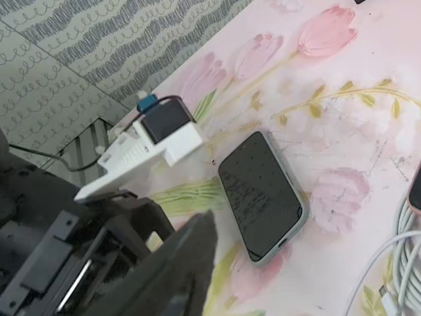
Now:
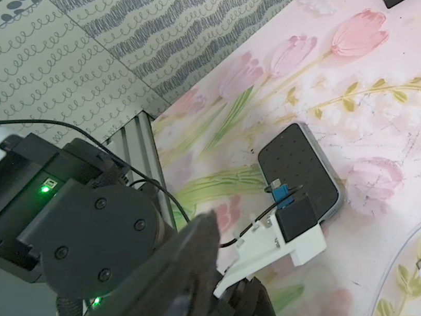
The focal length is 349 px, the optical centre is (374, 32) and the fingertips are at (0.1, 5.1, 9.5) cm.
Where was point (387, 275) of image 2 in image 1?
[352, 297]
